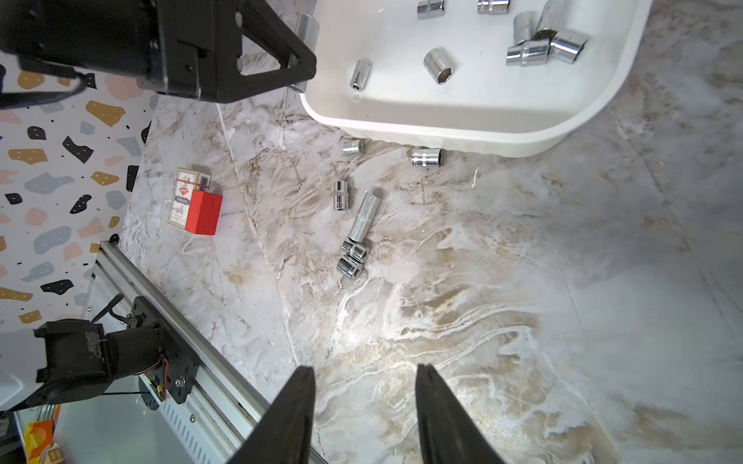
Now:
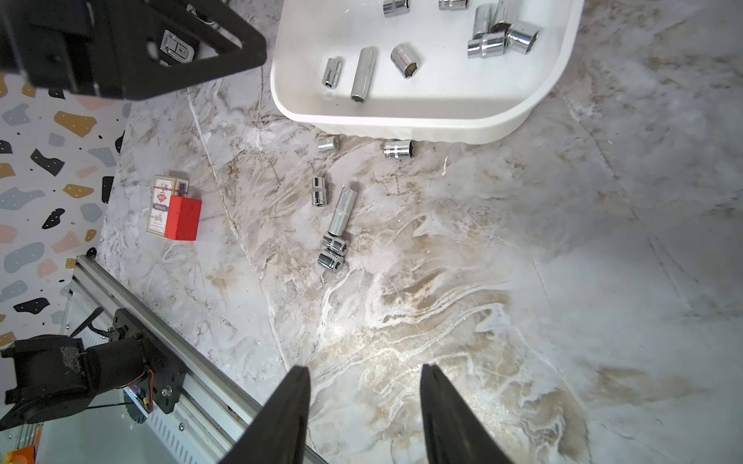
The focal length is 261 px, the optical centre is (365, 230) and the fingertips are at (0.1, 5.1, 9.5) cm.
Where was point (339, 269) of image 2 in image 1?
[358, 276]
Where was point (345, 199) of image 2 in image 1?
[368, 205]
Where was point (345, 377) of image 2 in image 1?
[358, 387]
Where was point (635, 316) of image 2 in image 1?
[681, 355]
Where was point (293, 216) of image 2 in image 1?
[313, 218]
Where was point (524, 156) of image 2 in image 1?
[563, 173]
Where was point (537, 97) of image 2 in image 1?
[588, 114]
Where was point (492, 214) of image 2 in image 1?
[524, 232]
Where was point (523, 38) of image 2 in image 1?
[569, 47]
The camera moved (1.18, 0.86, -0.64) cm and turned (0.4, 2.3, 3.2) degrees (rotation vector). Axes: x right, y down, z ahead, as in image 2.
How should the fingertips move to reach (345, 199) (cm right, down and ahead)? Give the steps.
Same point in image 1: (368, 205)
Lens distortion: small
Without the rotation = (368, 205) rotated by (-0.4, -2.3, -3.2) degrees = (356, 207)
Parallax in x = 356 - 345 = 11 px
Pixels from centre = 356 - 365 = -9 px
Depth = (focal length * move right - pixels from centre * move ahead) / parallax = (261 * 1.18 - (-9) * (-0.64)) / 11 = (307.98 - 5.76) / 11 = 302.22 / 11 = 27.5 cm
Right of the camera ~ -2.1 cm
Down from the camera ~ -3.1 cm
From the fingertips = (right, down, depth) - fingertips = (-2.1, -3.1, 27.5) - (0.1, 5.1, 9.5) = (-2.2, -8.2, 18.0) cm
Between the fingers? no
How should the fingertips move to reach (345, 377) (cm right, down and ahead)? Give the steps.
Same point in image 1: (358, 387)
Lens distortion: small, but non-square pixels can throw off triangulation
Depth by eye ~ 27.4 cm
Right of the camera ~ -2.1 cm
Down from the camera ~ 14.4 cm
From the fingertips = (right, down, depth) - fingertips = (-2.1, 14.4, 27.4) - (0.1, 5.1, 9.5) = (-2.2, 9.3, 17.9) cm
Between the fingers? no
